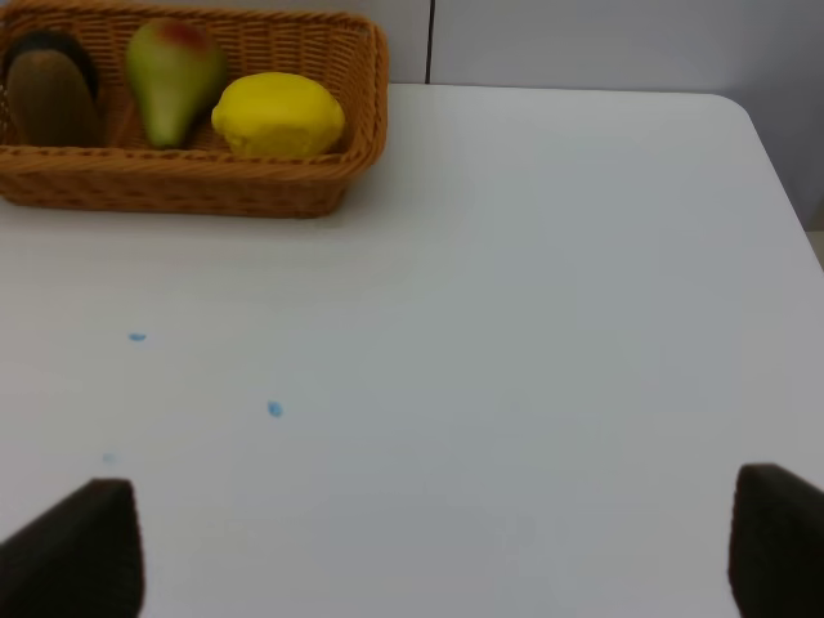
**Question:** What is the depth gap between the gripper fingertips and the orange basket near (193, 186), along the approach direction only, in millimeters? A rough figure will do.
**Answer:** About 406 millimeters.

**Question:** How far is the orange basket near (193, 186) laterally from where the fingertips are, in millimeters? A rough figure will do.
**Answer:** Should be 133 millimeters to the left.

